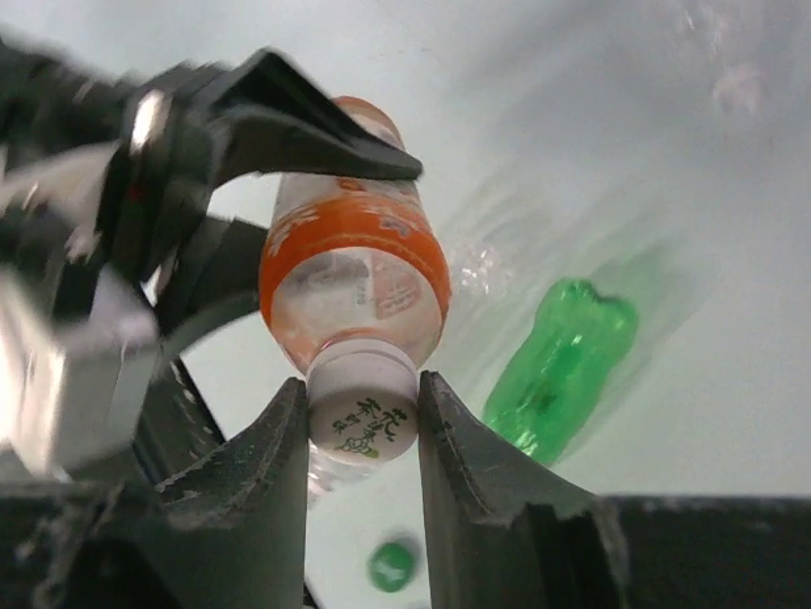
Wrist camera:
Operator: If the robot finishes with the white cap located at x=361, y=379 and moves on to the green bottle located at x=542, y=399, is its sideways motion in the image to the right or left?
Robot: Right.
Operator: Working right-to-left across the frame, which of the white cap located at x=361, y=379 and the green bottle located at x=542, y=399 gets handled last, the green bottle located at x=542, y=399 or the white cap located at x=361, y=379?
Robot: The white cap.
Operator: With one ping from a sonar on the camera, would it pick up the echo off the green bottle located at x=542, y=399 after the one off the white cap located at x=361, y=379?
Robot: Yes.
